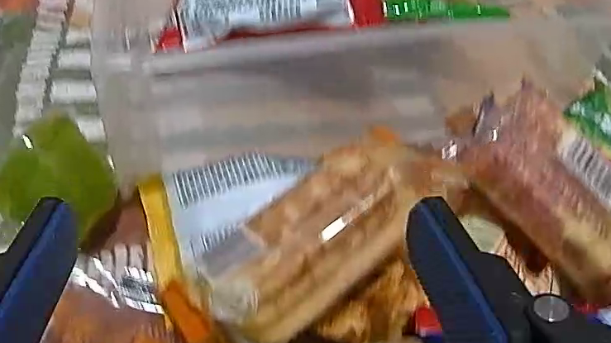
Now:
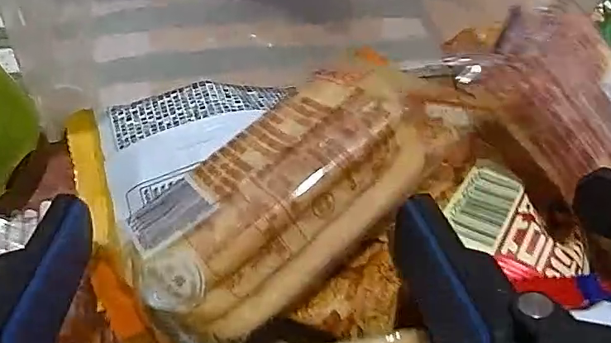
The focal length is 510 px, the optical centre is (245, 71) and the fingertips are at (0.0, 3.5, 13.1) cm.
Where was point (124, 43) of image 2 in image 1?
[184, 120]
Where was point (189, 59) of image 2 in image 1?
[239, 132]
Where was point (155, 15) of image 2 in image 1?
[210, 96]
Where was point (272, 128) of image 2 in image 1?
[305, 190]
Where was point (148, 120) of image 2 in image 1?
[206, 182]
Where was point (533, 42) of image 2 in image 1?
[501, 127]
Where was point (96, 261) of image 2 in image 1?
[166, 290]
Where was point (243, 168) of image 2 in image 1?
[284, 220]
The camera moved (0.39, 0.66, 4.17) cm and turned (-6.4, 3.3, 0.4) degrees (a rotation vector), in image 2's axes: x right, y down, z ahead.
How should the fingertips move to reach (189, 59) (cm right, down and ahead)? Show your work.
Same point in image 1: (239, 132)
Lens distortion: small
With the camera's turn undone = (239, 132) rotated by (6.4, -3.3, -0.4) degrees = (210, 75)
Shift in x = 210 − 189 = 21 px
Pixels from centre = 210 − 245 = -35 px
Depth = (focal length × move right − pixels from centre × move ahead) / shift = (510 × 0.39 − (-35) × 4.17) / 21 = (198.9 − (-145.95)) / 21 = 344.85 / 21 = 16.4 cm
Right of the camera = (x − centre x) × depth / focal length = (189 − 245) × 16.4 / 510 = -1.8 cm
Down from the camera = (y − centre y) × depth / focal length = (59 − 71) × 16.4 / 510 = -0.4 cm
From the fingertips = (right, down, depth) − fingertips = (-1.8, -0.4, 16.4) − (0.0, 3.5, 13.1) = (-1.8, -3.9, 3.3) cm
Between the fingers? no
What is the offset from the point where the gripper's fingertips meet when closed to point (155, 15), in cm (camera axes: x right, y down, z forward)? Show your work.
Same point in image 1: (210, 96)
Lens distortion: too large to triangulate
Depth by eye ≈ 14.3 cm
Right of the camera = (x − centre x) × depth / focal length = (155 − 245) × 14.3 / 510 = -2.5 cm
Down from the camera = (y − centre y) × depth / focal length = (15 − 71) × 14.3 / 510 = -1.6 cm
From the fingertips = (right, down, depth) − fingertips = (-2.5, -1.6, 14.3) − (0.0, 3.5, 13.1) = (-2.5, -5.1, 1.2) cm
Between the fingers? no
